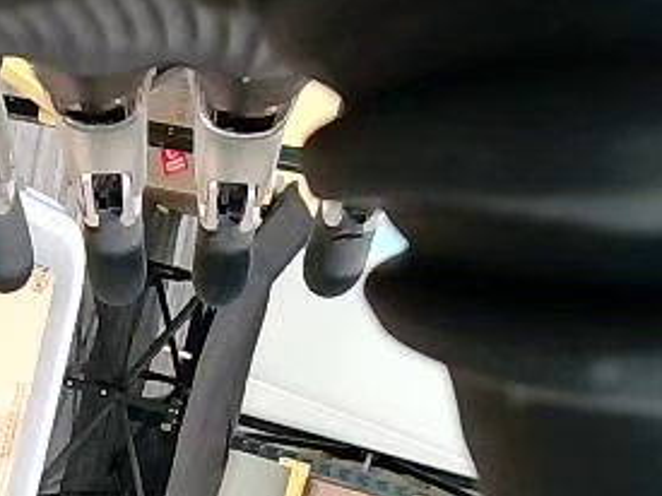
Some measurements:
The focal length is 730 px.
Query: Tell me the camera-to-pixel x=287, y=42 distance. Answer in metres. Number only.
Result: 0.072
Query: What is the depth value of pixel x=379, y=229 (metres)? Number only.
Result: 0.159
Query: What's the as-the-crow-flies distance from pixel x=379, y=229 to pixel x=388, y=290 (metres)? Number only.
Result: 0.088
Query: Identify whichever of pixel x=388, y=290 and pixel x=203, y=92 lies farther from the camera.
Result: pixel x=203, y=92
